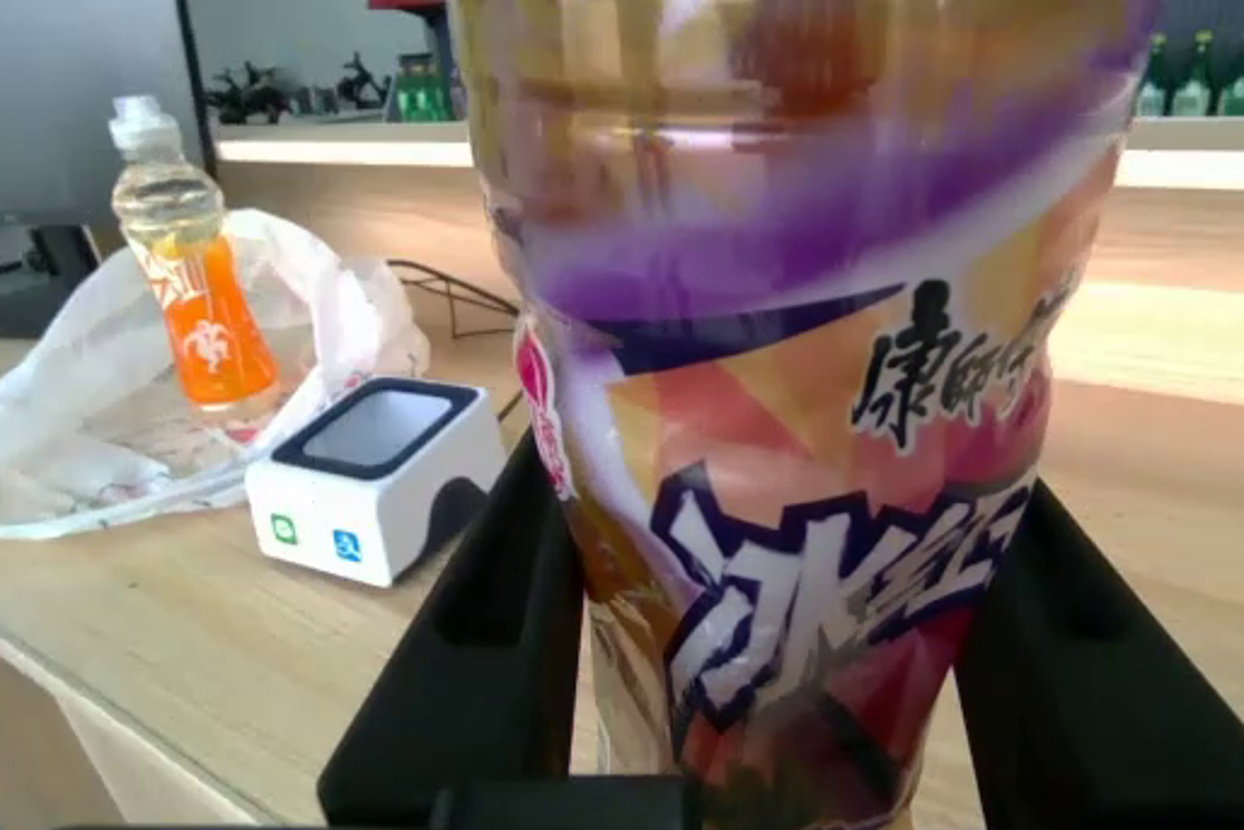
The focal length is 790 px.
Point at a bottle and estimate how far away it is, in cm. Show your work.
Pixel: (165, 202)
Opposite edges: (128, 97), (248, 416)
Span in pixels = √((248 − 128)² + (416 − 97)²) = 341 px
Physical span ≈ 23.0 cm
Depth = focal length × physical span / span in pixels = 790 × 23.0 / 341 = 53.3 cm
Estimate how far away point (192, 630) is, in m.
0.39
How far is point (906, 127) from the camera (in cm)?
5.4
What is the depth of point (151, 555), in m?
0.45
